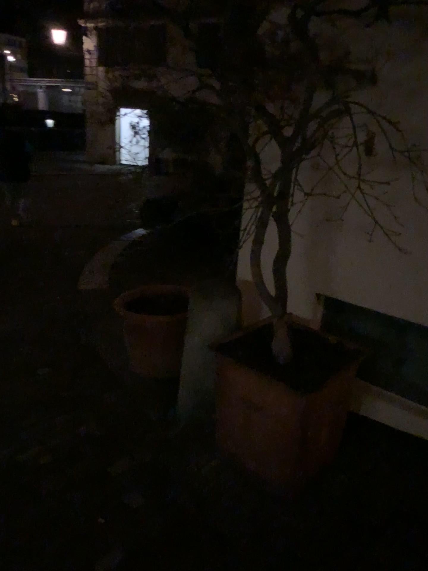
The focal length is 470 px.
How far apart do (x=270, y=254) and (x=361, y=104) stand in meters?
1.26

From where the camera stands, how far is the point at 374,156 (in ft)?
5.69

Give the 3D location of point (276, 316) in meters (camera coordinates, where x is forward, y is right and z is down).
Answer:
(1.88, 0.25, 0.15)

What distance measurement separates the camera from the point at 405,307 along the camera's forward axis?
6.75ft

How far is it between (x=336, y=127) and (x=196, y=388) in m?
1.39

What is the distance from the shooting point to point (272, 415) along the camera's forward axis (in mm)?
1821

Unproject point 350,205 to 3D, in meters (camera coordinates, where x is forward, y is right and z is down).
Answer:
(2.03, 0.59, -0.32)

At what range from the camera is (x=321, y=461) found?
2066 millimetres

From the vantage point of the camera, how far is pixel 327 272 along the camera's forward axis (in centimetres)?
231

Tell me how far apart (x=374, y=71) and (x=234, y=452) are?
1.73m

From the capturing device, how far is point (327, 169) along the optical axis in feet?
4.84

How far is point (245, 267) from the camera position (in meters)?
2.58

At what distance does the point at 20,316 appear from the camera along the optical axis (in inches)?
153

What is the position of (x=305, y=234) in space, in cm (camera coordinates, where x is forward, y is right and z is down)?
(231, 45, -22)

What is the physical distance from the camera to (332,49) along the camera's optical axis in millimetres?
1799
